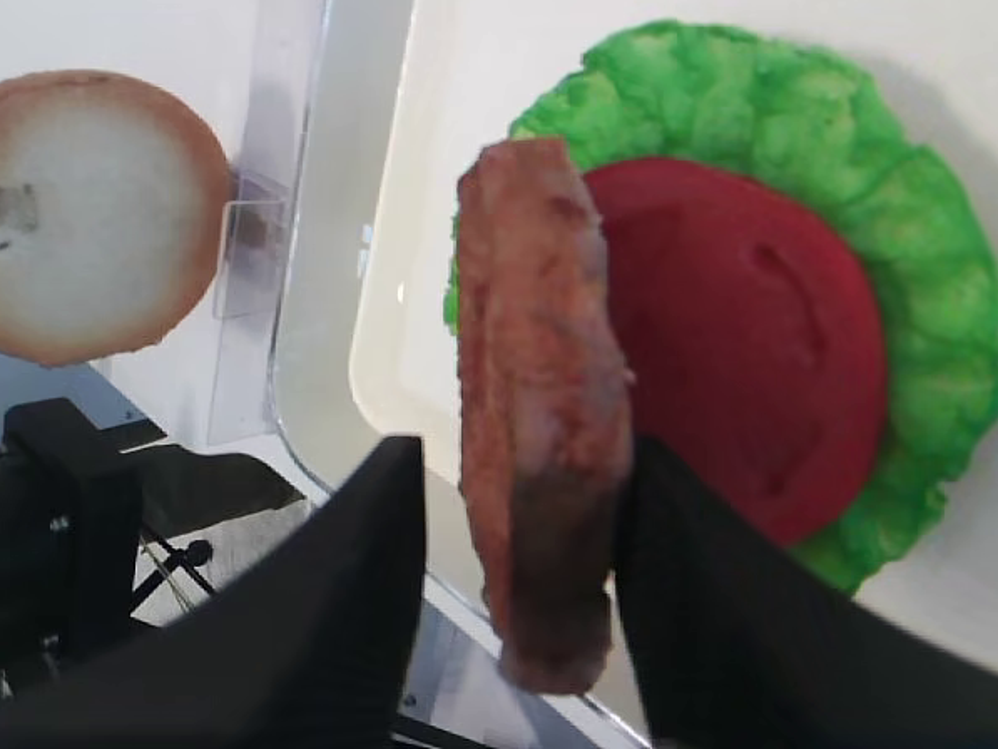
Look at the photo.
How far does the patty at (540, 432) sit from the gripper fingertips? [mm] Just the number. 21
